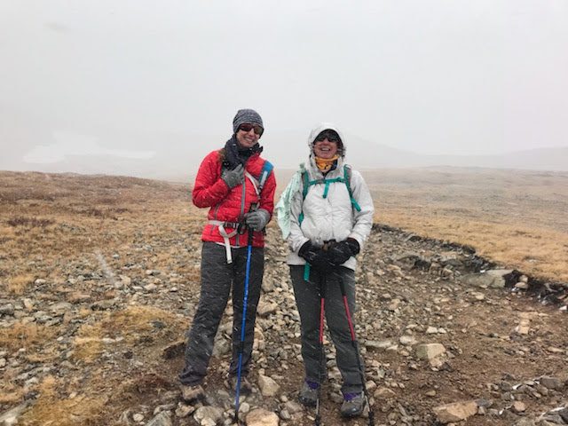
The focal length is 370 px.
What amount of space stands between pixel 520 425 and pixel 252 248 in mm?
4018

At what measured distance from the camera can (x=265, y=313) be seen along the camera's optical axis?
7.91m

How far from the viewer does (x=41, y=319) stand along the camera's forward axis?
23.5 ft

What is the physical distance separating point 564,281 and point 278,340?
8202 mm

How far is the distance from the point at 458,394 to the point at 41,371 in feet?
20.7

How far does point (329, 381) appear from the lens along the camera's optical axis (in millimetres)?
5691

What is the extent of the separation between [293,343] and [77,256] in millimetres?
8730

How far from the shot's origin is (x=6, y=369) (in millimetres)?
5520

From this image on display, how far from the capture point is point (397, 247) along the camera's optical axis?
15148mm

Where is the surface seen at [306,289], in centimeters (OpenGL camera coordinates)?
(31, -105, -506)

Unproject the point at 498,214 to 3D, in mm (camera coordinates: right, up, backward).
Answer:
(19471, -121, -33500)

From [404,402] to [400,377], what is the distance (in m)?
0.71

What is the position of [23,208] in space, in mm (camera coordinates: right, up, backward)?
(-14392, 270, -20375)

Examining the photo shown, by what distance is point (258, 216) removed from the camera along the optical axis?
4926mm

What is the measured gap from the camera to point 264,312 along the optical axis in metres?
7.91

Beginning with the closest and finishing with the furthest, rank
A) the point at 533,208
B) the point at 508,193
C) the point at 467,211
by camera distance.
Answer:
the point at 467,211
the point at 533,208
the point at 508,193

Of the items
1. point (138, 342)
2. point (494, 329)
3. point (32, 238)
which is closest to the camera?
point (138, 342)

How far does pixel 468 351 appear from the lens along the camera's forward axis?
7.09 m

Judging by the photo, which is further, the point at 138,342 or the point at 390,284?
the point at 390,284

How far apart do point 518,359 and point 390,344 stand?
7.35ft

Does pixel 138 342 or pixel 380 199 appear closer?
pixel 138 342

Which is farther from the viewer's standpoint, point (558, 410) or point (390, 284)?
point (390, 284)

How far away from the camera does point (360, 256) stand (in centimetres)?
1340
